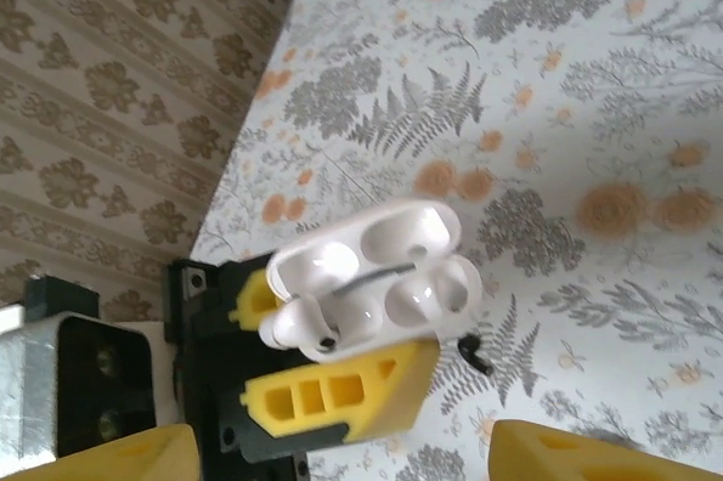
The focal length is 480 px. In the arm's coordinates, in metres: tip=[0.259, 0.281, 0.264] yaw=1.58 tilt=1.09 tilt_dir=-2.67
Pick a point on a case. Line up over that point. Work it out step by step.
Case: pixel (370, 276)
Spot straight below the gripper: (632, 479)
Error right in the picture ≈ -0.014 m
Error up in the picture ≈ 0.052 m
Picture right, in the arm's axes = (cos(yaw), sin(yaw)) = (cos(1.58), sin(1.58)) = (-0.009, 1.000)
Picture up, in the arm's axes = (-sin(yaw), cos(yaw)) = (-1.000, -0.009)
Move = error right × picture right + error up × picture up = -0.014 × (-0.009, 1.000) + 0.052 × (-1.000, -0.009) = (-0.052, -0.014) m
Target = tip + move = (0.259, 0.281) + (-0.052, -0.014) = (0.207, 0.267) m
Distance to move = √((-0.052)² + (-0.014)²) = 0.054 m
Lined up already (within 0.02 m)? 0.054 ≥ 0.02, so no
